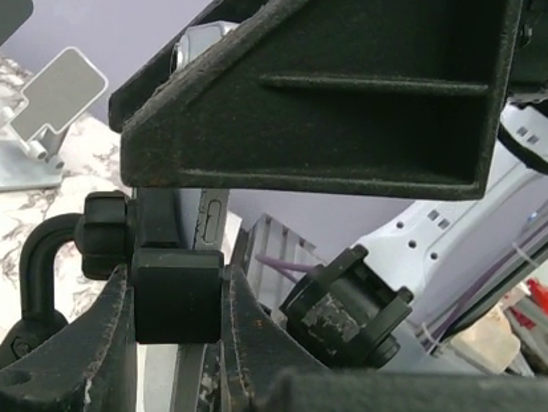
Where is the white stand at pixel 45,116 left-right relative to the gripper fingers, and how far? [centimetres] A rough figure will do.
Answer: 14 cm left
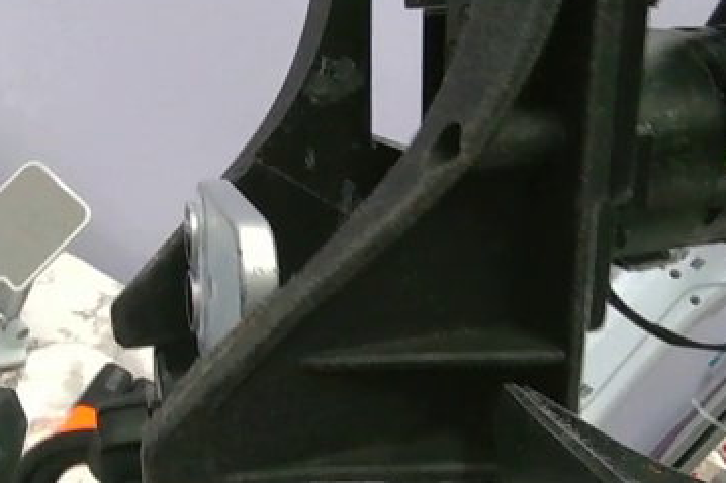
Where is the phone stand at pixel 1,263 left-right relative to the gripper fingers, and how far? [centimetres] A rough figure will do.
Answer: 17 cm left
